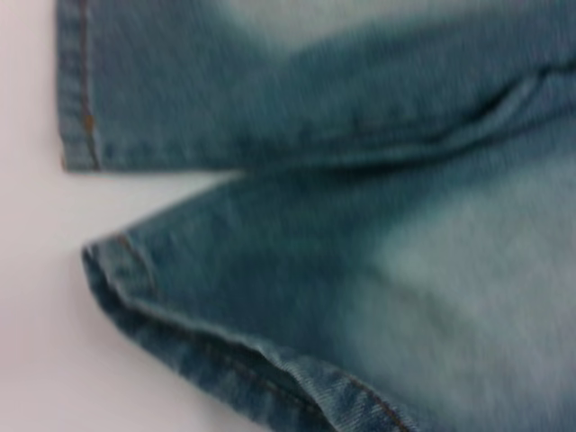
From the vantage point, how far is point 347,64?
10.88 inches

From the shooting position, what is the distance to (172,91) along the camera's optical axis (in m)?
0.274

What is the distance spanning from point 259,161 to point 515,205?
0.405ft

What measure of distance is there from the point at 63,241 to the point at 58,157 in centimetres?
4.3

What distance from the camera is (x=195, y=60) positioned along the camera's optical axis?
280 mm

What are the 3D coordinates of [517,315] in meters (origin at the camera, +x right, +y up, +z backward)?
(0.105, -0.043, -0.247)

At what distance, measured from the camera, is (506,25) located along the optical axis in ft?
0.916

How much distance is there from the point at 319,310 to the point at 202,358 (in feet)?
0.184

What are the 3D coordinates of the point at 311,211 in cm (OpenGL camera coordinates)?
(1.4, 0.3, -26.0)

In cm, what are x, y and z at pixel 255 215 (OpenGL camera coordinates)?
(-1.3, 0.1, -25.9)

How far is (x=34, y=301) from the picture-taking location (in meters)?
0.250

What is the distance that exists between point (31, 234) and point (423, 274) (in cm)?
18.3

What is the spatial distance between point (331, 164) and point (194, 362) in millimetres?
111

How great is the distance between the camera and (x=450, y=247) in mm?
256

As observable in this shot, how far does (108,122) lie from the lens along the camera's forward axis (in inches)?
10.61

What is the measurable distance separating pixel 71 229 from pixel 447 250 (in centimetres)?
17.6

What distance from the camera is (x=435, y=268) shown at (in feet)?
0.829

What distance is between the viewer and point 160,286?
0.812 feet
